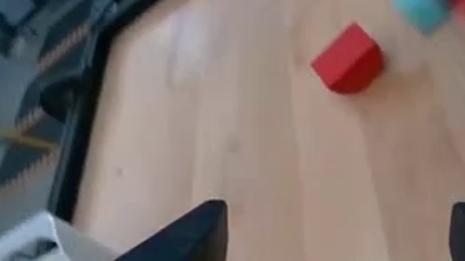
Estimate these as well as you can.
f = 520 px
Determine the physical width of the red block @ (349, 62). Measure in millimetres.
Measured across, the red block @ (349, 62) comes to 37 millimetres.
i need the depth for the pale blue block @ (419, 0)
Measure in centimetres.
The estimated depth of the pale blue block @ (419, 0) from the camera is 29.4 centimetres.
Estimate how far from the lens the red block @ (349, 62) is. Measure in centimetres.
In this image, the depth of the red block @ (349, 62) is roughly 29.8 centimetres.
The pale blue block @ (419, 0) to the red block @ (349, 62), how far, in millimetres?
Straight-line distance, the pale blue block @ (419, 0) to the red block @ (349, 62): 53 millimetres.
